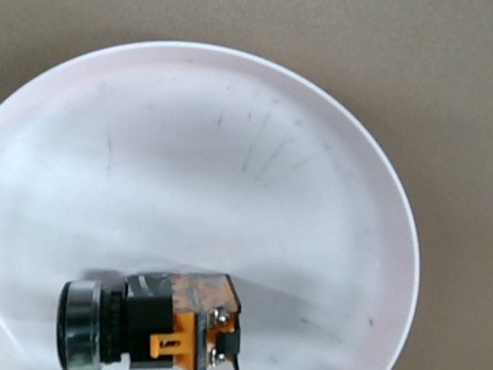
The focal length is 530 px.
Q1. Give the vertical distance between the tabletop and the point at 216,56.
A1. approximately 0.6 in

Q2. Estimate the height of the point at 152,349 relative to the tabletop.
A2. approximately 1.5 in

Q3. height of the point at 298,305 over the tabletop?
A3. approximately 0.0 in

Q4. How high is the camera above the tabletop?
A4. approximately 7.9 in

